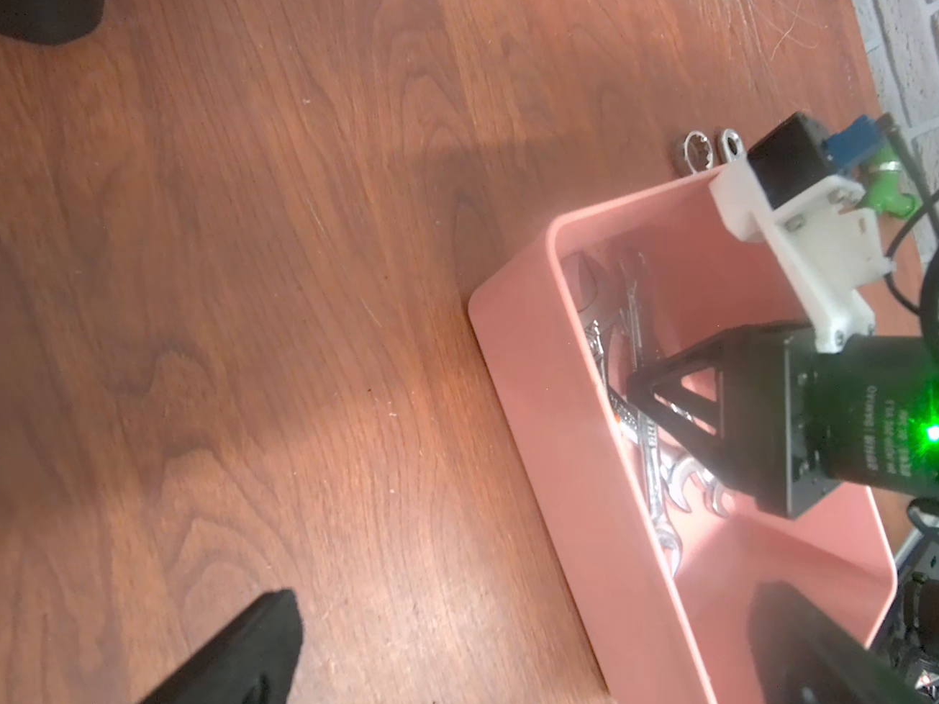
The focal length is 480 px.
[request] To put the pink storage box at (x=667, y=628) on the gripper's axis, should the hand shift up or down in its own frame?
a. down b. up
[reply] a. down
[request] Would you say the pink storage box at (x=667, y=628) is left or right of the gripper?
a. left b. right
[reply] b. right
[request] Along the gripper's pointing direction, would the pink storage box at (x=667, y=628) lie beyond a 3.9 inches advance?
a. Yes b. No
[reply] b. No
